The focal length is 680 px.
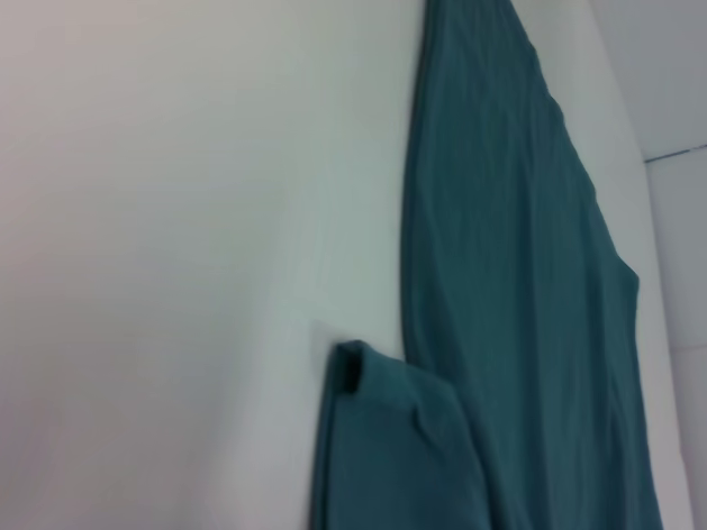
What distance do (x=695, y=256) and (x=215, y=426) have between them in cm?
111.8

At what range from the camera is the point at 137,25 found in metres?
0.189

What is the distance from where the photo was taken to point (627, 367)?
71.0 cm

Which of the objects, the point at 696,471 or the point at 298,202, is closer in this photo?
the point at 298,202

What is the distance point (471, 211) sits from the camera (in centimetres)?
39.5

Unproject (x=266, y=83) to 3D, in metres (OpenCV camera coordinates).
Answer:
(-0.030, -0.063, 0.238)

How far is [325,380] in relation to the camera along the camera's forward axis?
0.762 feet

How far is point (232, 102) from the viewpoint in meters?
0.219

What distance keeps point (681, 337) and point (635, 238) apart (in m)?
0.211

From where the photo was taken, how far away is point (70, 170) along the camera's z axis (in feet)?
0.522

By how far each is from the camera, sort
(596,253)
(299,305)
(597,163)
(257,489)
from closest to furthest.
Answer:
(257,489) < (299,305) < (596,253) < (597,163)

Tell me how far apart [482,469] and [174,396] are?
160 mm

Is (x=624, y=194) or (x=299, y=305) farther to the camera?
(x=624, y=194)

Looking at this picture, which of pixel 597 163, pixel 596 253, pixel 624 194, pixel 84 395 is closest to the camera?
pixel 84 395

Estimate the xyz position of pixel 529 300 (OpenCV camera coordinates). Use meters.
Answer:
(0.117, 0.024, 0.458)

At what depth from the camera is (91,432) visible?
0.149 metres

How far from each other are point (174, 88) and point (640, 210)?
3.320 ft

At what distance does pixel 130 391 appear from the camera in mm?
161

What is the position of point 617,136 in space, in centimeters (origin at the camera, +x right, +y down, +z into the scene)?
(39.0, -19.0, 102.7)

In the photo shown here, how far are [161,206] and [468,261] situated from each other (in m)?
0.221

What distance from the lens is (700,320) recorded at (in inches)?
42.25

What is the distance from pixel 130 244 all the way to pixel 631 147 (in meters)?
1.110

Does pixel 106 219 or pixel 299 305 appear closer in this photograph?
pixel 106 219
